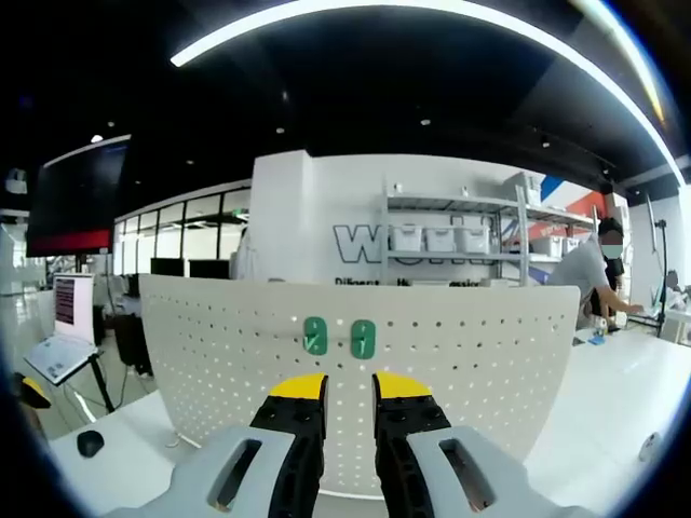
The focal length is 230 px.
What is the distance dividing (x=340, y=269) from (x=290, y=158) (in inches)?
61.67

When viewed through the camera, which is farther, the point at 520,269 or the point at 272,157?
the point at 272,157

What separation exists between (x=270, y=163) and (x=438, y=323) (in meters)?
3.05

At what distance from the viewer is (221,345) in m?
0.27

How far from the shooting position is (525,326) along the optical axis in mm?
206

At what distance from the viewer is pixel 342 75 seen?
1.41m

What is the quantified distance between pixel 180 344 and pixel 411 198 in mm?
2205

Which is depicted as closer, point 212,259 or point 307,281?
point 307,281

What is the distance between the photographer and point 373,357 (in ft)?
0.77

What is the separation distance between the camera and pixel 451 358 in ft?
0.72

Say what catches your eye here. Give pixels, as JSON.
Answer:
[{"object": "black mouse", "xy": [91, 440]}]

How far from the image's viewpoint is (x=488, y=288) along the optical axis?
0.21 meters

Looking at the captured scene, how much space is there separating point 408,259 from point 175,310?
2564 millimetres

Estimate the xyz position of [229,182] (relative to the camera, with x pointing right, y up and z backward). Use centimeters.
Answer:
(-210.6, 148.6, -342.4)

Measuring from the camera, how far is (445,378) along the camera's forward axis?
0.728ft

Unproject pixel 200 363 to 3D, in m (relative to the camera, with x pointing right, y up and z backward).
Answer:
(-0.229, -0.147, -0.274)

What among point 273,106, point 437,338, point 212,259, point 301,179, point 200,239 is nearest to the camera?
point 437,338

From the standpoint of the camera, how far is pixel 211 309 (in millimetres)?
266
